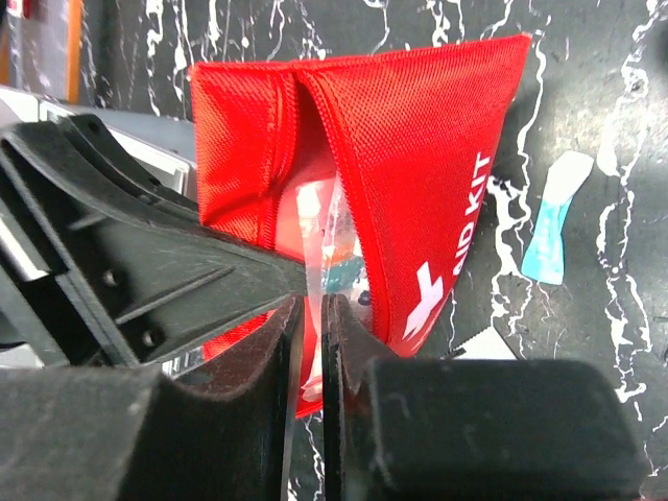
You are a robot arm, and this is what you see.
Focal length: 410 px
Taking depth into account, what's the distance between the spot at (507, 324) and the spot at (270, 384)? Measure in meters. Number only.
0.224
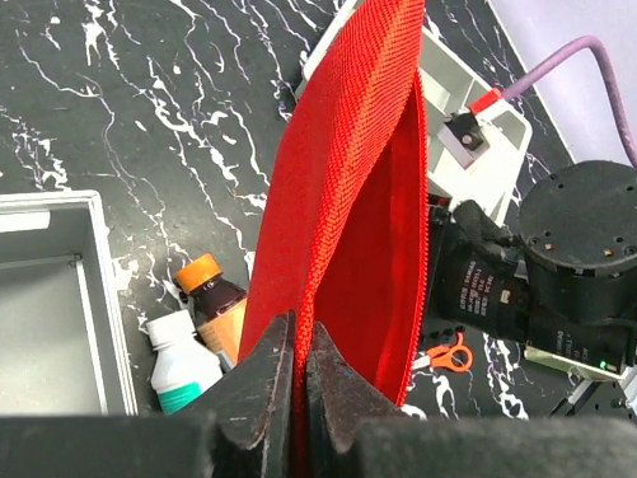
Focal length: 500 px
Taking depth into account, what's the distance between the spot at (287, 287) and the spot at (267, 352)? Measure in meters. Number only.
0.025
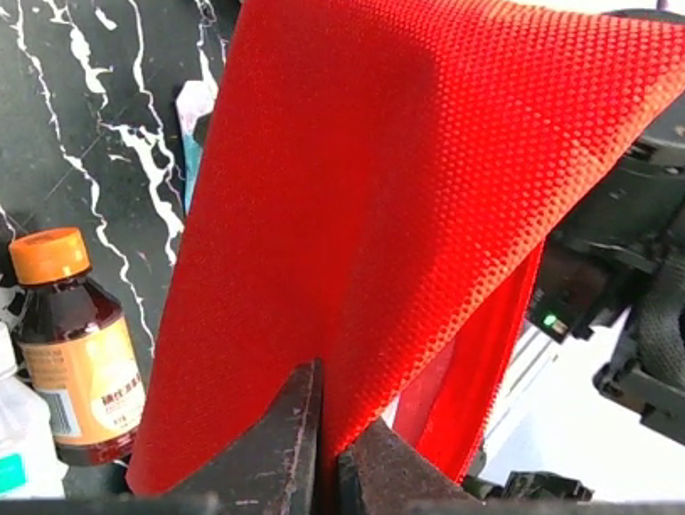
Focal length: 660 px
Taking depth into account, what's the distance between the spot at (189, 401) and the spot at (290, 222)? Measure in meters. Number only.
0.057
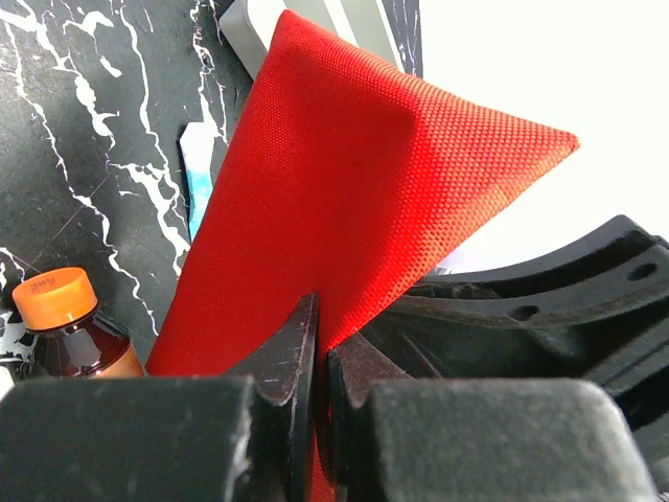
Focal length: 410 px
Taking depth into account, what's the distance between the spot at (382, 50) and the spot at (512, 323)? Measure in meters. Number only.
0.322
